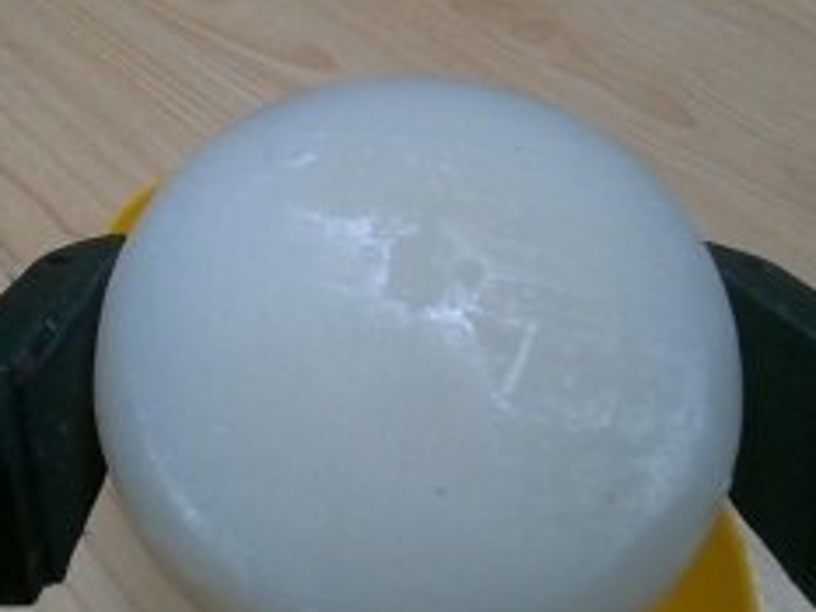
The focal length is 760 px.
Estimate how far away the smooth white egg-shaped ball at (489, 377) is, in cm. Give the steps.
Actual size ≈ 6.2 cm
Edge pixels: (99, 377), (737, 377)
Size in pixels = 737 - 99 = 638 px
Depth = focal length * actual size / size in pixels = 760 * 6.2 / 638 = 7.4 cm
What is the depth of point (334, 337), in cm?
7.0
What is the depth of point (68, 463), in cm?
7.6
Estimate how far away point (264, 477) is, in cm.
6.7
